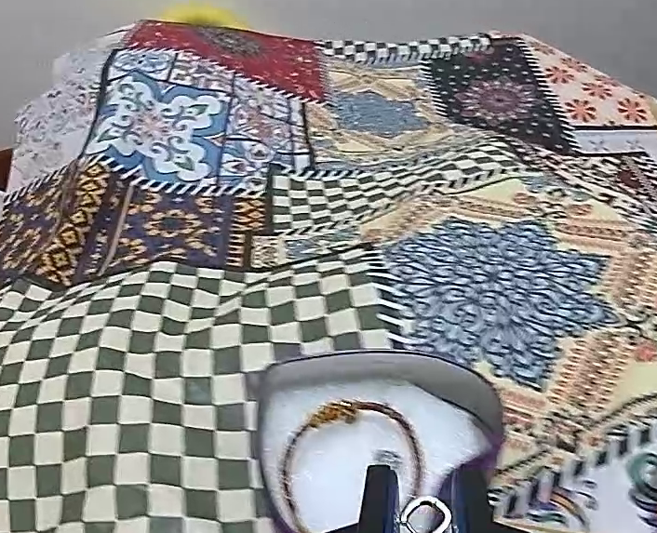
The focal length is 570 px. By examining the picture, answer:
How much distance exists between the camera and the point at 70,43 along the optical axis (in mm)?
1217

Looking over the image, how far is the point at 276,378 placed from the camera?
0.757 feet

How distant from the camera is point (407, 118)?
0.654 m

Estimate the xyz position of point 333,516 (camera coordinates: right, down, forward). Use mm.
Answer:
(0, 89, 192)

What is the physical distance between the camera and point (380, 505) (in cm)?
9.9

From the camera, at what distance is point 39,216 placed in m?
0.426

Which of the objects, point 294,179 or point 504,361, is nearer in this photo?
point 504,361

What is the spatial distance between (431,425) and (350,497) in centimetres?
4.3

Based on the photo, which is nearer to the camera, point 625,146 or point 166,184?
point 166,184

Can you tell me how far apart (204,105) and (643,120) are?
52.3cm

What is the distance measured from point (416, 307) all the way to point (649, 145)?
0.492 metres

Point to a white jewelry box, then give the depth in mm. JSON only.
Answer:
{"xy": [326, 393], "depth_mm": 229}

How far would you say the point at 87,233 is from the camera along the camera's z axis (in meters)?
0.375

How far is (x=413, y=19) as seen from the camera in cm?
135.6

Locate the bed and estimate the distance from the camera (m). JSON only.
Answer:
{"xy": [521, 262], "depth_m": 0.309}

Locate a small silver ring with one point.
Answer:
[425, 520]

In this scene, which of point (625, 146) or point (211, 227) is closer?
point (211, 227)

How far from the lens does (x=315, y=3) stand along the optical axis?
1.292m

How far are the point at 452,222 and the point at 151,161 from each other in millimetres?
257

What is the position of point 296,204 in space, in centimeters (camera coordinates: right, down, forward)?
(-2.6, -5.0, 45.7)
